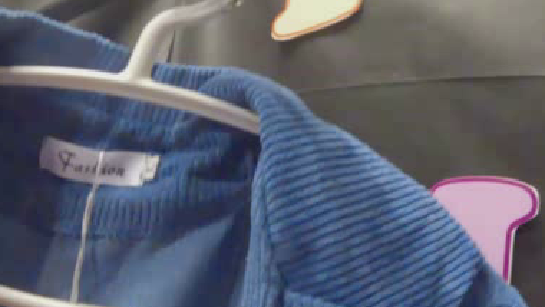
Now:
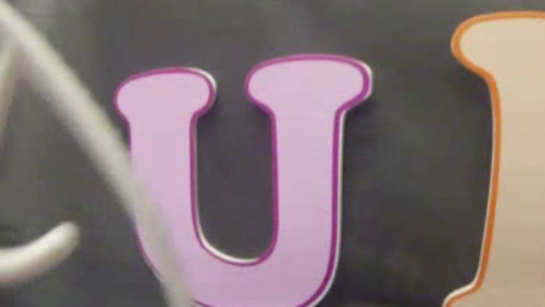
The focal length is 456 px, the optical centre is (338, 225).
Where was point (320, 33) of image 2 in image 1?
[489, 154]
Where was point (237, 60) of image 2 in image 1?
[420, 176]
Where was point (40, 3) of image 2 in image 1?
hidden
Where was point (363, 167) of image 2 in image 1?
[531, 271]
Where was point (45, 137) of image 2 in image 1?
hidden
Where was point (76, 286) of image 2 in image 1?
out of view
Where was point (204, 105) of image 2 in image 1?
hidden
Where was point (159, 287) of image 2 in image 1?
out of view
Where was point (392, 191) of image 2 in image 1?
out of view
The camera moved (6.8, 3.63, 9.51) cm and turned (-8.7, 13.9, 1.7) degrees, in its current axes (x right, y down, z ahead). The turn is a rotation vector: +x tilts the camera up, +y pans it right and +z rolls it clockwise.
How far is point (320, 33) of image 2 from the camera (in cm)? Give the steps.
In image 1: (489, 154)
Lens distortion: too large to triangulate
Depth by eye ~ 38.6 cm
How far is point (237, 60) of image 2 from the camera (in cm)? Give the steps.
In image 1: (420, 176)
Lens distortion: too large to triangulate
Depth by eye ~ 41.5 cm
